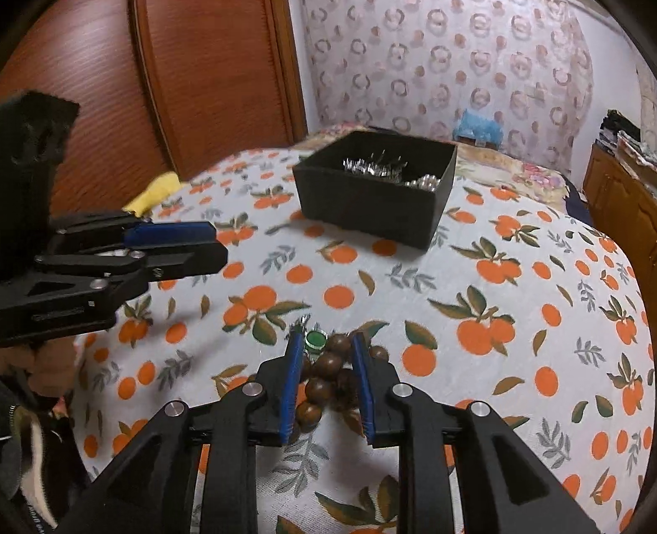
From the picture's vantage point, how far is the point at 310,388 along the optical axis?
0.384ft

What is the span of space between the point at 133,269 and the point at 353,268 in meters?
0.151

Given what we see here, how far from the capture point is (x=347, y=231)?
0.759ft

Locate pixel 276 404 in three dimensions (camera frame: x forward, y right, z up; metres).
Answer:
(0.074, -0.017, -0.044)

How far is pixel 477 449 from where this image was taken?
0.156 ft

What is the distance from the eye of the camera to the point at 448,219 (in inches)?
9.02

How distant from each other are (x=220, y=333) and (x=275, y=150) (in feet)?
1.175

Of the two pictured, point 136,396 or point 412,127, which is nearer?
point 136,396

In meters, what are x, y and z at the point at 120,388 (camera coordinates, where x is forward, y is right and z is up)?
(0.137, -0.166, -0.094)

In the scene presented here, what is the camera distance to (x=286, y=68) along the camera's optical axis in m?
1.054

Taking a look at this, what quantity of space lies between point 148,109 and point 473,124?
196.4cm

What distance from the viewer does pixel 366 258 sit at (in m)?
0.203

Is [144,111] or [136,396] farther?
[144,111]

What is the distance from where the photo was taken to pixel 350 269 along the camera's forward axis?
0.197 m

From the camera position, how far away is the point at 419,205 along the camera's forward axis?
6.89 inches

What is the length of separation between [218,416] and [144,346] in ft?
0.518

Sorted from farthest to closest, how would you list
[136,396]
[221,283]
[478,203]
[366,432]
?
[478,203]
[221,283]
[136,396]
[366,432]

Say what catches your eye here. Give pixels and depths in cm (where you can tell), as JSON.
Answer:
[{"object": "brown wooden bead bracelet", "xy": [328, 380]}, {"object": "green stone", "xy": [316, 340], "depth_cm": 15.4}, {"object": "wooden wardrobe", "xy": [182, 79], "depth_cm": 64.5}]
